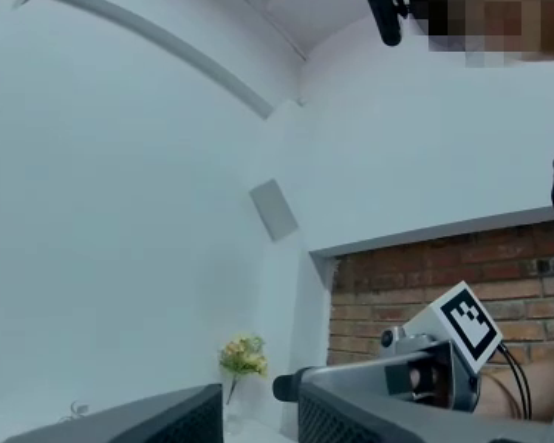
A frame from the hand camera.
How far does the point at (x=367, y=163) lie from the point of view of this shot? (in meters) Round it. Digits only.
0.83
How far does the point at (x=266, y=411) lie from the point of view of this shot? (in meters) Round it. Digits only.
0.57
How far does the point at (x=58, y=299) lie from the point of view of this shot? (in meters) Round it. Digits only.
0.37
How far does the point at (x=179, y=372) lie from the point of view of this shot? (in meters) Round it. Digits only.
0.51
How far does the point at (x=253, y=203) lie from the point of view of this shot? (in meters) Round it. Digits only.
0.92
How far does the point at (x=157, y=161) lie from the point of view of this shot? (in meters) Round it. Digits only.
0.67
